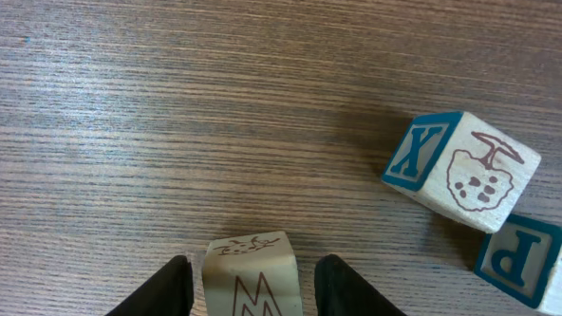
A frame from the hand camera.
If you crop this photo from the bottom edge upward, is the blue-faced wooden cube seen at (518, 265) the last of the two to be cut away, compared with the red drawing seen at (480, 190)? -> no
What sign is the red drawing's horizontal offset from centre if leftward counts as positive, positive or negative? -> negative
